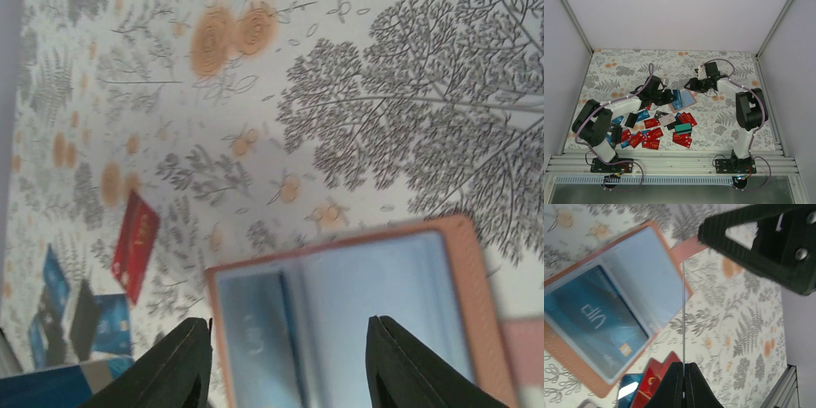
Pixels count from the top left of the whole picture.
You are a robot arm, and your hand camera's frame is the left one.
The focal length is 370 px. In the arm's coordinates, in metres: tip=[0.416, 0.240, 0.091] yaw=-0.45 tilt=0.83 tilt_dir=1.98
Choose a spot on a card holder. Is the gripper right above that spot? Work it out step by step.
Card holder: at (365, 306)
Spot straight below the gripper: (408, 296)
Error right in the picture ≈ -0.018 m
Error up in the picture ≈ -0.006 m
Picture right, in the arm's axes = (cos(yaw), sin(yaw)) = (cos(-0.45), sin(-0.45)) = (0.900, -0.435)
Picture up, in the arm's axes = (-sin(yaw), cos(yaw)) = (0.435, 0.900)
Move = error right × picture right + error up × picture up = -0.018 × (0.900, -0.435) + (-0.006) × (0.435, 0.900) = (-0.019, 0.002) m
Target = tip + move = (0.416, 0.240) + (-0.019, 0.002) = (0.397, 0.242) m
Length of the move = √((-0.019)² + 0.002²) = 0.019 m
Lined up (within 0.02 m)? 0.019 < 0.02, so yes
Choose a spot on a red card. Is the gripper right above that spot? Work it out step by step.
Red card: at (134, 242)
Spot straight below the gripper: (408, 296)
Error right in the picture ≈ -0.235 m
Error up in the picture ≈ 0.018 m
Picture right, in the arm's axes = (cos(yaw), sin(yaw)) = (cos(-0.45), sin(-0.45)) = (0.900, -0.435)
Picture up, in the arm's axes = (-sin(yaw), cos(yaw)) = (0.435, 0.900)
Move = error right × picture right + error up × picture up = -0.235 × (0.900, -0.435) + 0.018 × (0.435, 0.900) = (-0.204, 0.118) m
Target = tip + move = (0.416, 0.240) + (-0.204, 0.118) = (0.212, 0.358) m
Length of the move = √((-0.204)² + 0.118²) = 0.236 m
Lined up (within 0.02 m)? 0.236 ≥ 0.02, so no
